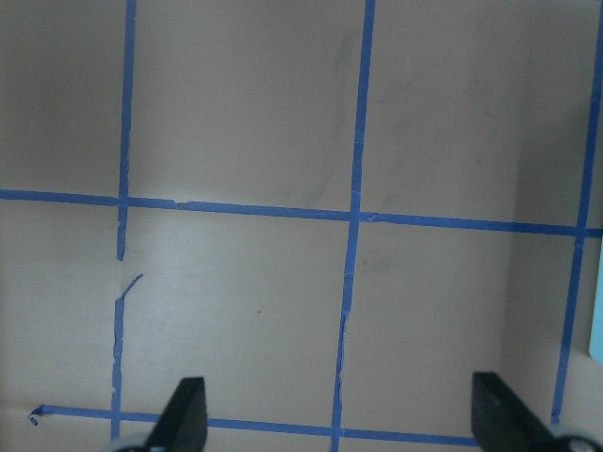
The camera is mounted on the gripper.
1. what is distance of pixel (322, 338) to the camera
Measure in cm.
47.3 cm.
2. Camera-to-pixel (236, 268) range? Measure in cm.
46.7 cm.
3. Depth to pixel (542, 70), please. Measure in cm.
44.3 cm.
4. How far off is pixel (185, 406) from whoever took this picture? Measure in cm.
12.4 cm.
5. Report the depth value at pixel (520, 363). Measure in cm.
47.2 cm.
